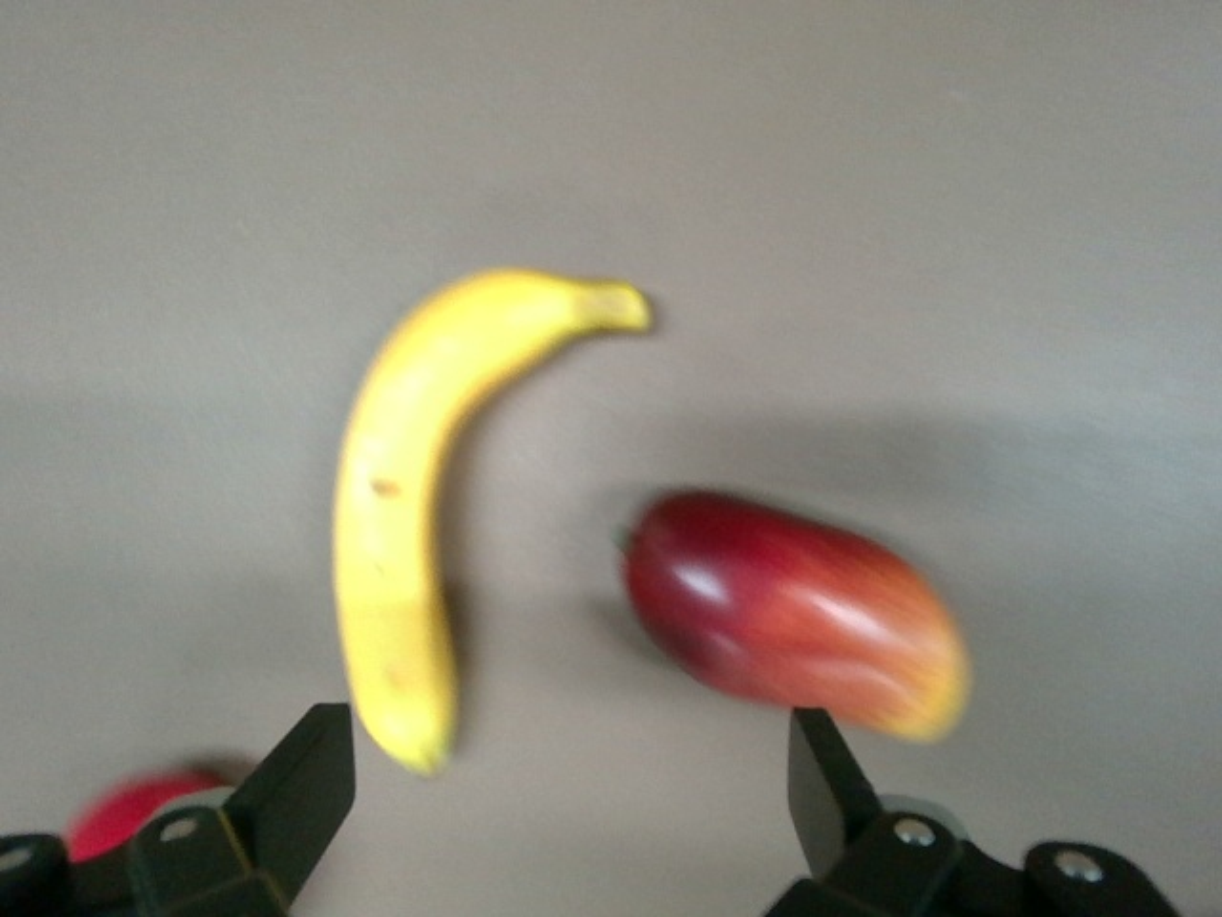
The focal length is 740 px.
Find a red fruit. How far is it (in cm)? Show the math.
Position in the image: (783, 610)
Edge pixels: (772, 701), (826, 526)
Size in the image = √((826 - 772)² + (701 - 526)²) = 183 px
Real size ≈ 5.9 cm
Depth = focal length × real size / size in the image = 740 × 5.9 / 183 = 23.9 cm
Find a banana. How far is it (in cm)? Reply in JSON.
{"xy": [493, 323], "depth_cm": 25.1}
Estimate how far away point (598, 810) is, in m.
0.287
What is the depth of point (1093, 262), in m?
0.269
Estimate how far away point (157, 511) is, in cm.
29.2
